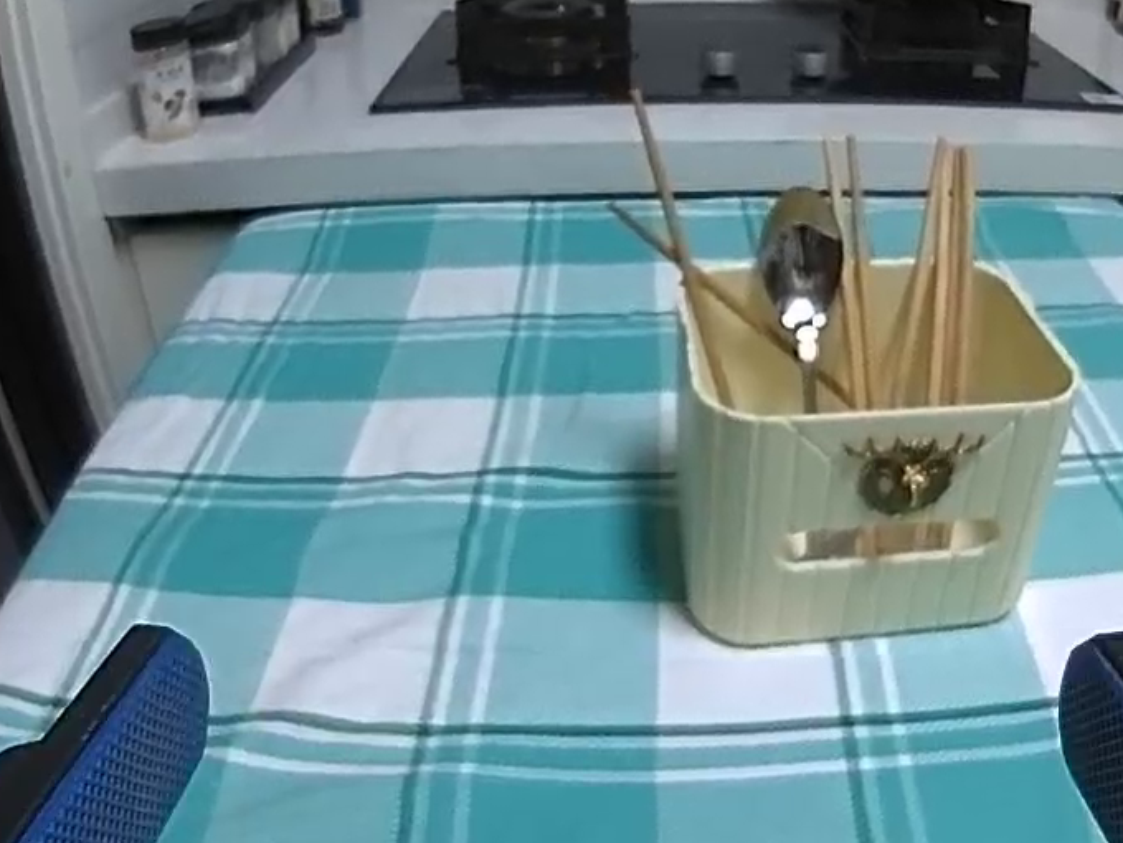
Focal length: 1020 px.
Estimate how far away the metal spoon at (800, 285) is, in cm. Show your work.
True span ≈ 8.2 cm
Edge pixels: (800, 187), (800, 366)
Span in pixels = 366 − 187 = 179 px
Depth = focal length × true span / span in pixels = 1020 × 8.2 / 179 = 46.7 cm
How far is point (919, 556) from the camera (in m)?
0.410
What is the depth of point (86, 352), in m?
0.848
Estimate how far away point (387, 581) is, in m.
0.471
